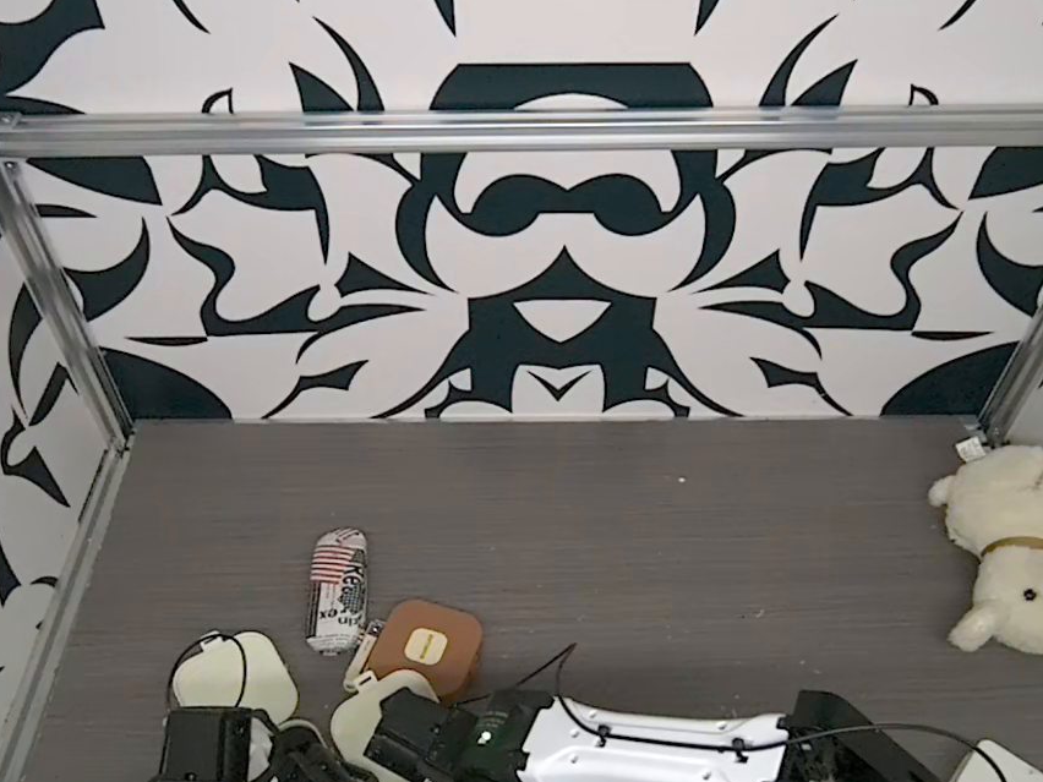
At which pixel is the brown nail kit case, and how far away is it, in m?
(442, 640), 0.998 m
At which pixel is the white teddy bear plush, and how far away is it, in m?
(1020, 513), 1.030 m
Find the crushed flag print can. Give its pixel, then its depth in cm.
(338, 591), 101.7 cm
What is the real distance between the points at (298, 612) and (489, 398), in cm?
39.8
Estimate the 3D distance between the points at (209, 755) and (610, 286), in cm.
71.4
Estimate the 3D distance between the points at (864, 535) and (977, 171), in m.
0.417
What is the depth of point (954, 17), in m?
0.875
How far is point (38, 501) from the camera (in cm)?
111.1
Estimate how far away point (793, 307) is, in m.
1.145
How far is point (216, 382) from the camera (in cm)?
122.2
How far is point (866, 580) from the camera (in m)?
1.065
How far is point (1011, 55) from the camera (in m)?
0.909
